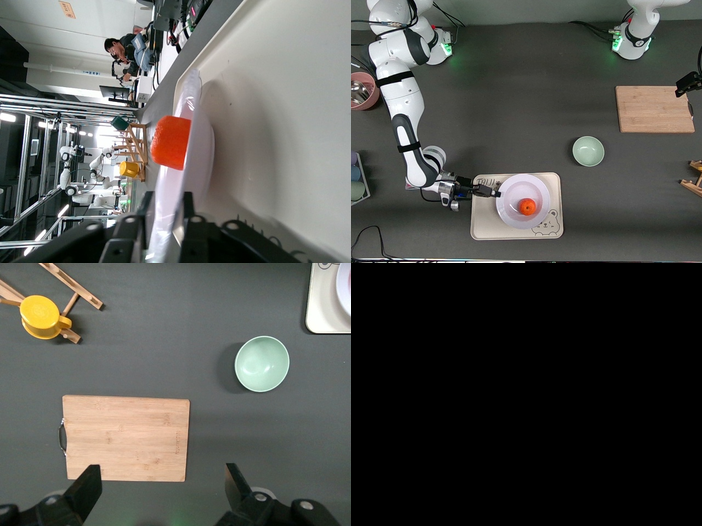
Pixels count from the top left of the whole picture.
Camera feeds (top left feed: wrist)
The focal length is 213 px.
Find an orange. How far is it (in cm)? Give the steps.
Pixel: (170, 141)
Endpoints: (165, 166), (174, 117)
Apparent size = √((174 − 165)² + (166 − 117)²) = 50 px
Real size ≈ 5.5 cm
Depth = focal length × real size / apparent size = 213 × 5.5 / 50 = 23.4 cm
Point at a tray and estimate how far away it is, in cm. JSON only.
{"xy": [290, 105], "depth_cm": 12.7}
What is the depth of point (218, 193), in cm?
20.4
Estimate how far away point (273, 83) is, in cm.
14.4
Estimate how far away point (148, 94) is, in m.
1.08
